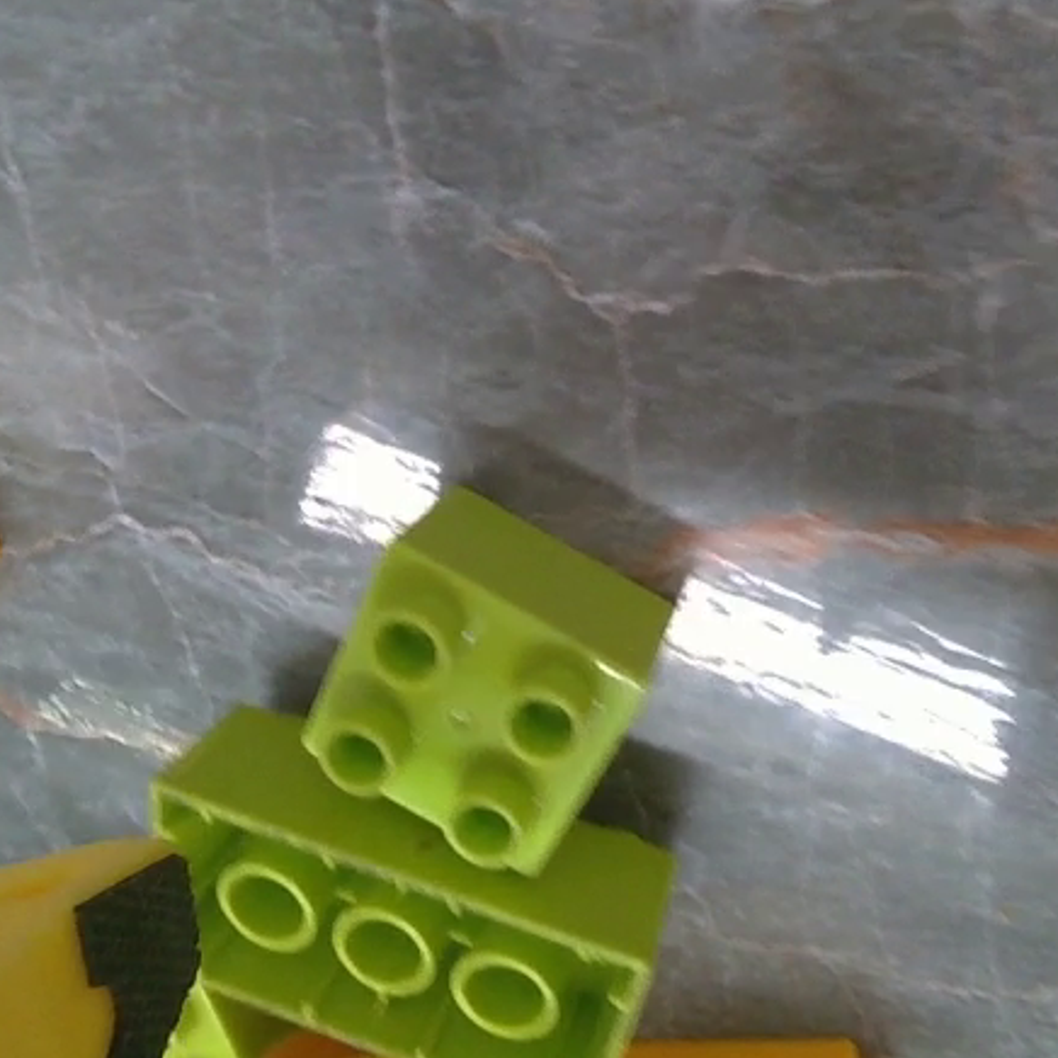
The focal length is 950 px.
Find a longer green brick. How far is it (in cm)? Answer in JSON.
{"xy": [423, 925], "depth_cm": 11.6}
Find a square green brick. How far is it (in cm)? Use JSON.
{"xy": [496, 683], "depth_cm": 10.4}
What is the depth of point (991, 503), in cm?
10.4
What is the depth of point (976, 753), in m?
0.115
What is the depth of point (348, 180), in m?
0.105
